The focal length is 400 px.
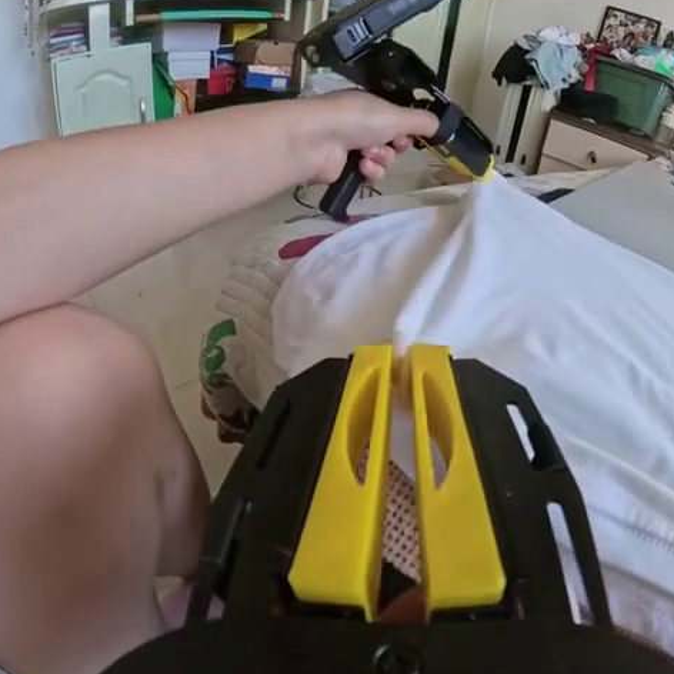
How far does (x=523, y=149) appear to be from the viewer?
2.10 metres

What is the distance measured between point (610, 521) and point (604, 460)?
29mm

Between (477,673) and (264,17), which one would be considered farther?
(264,17)

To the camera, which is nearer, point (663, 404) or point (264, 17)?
point (663, 404)

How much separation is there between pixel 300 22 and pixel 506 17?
5.049ft

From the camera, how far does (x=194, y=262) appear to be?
4.808ft

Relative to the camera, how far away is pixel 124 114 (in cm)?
167.0

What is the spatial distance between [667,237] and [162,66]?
2335 millimetres

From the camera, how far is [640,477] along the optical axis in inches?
5.65

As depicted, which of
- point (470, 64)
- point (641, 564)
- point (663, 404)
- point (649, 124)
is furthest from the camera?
point (470, 64)

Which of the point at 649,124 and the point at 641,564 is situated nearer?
the point at 641,564

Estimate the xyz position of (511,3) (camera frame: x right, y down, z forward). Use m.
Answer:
(1.136, -2.409, 2.129)

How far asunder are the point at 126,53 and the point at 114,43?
0.11 m

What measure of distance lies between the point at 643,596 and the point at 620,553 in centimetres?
2.7

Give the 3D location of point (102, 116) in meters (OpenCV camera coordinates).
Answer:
(-1.143, -1.032, 1.610)

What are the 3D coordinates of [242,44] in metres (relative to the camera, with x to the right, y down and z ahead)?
(-0.601, -1.668, 1.980)

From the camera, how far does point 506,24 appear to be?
7.322 feet

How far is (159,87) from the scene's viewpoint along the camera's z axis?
5.921ft

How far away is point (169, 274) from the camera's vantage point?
54.96 inches

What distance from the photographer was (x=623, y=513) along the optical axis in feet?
0.46

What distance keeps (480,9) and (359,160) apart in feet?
9.92

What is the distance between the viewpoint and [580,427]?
0.561 ft

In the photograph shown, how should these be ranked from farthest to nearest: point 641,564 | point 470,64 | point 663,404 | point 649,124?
point 470,64 > point 649,124 > point 663,404 > point 641,564
